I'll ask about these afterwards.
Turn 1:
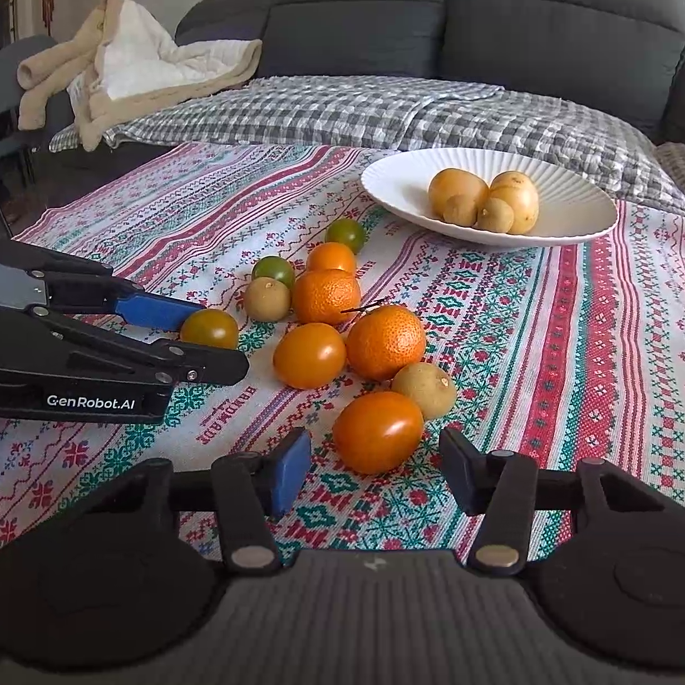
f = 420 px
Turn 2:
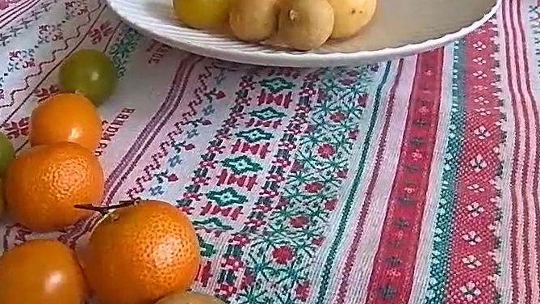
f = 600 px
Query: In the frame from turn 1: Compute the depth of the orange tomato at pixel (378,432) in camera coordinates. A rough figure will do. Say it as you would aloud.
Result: Six inches
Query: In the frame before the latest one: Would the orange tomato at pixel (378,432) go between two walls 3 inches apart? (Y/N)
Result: Y
